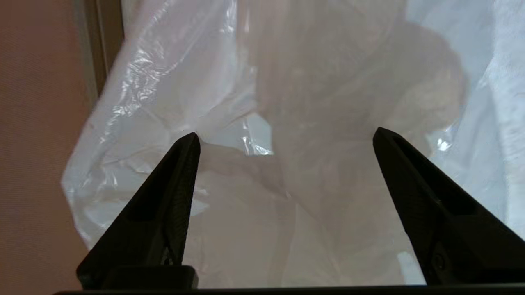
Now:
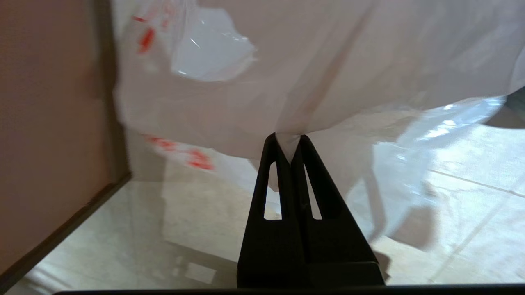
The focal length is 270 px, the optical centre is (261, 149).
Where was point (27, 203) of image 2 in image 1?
out of view
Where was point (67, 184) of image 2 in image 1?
out of view
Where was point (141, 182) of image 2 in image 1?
out of view
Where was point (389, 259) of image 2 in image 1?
out of view
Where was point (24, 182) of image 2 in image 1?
out of view
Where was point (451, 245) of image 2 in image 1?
out of view
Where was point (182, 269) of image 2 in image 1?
out of view
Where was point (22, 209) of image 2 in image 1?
out of view
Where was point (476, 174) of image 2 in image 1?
out of view
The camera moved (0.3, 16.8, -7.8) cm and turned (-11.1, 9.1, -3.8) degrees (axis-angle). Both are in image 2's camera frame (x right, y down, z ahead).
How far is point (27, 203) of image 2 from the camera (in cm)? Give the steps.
Same point in image 1: out of view, so can't triangulate
Depth ~ 33.1 cm
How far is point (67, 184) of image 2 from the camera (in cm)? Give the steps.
Same point in image 1: out of view, so can't triangulate
Depth ~ 38.4 cm
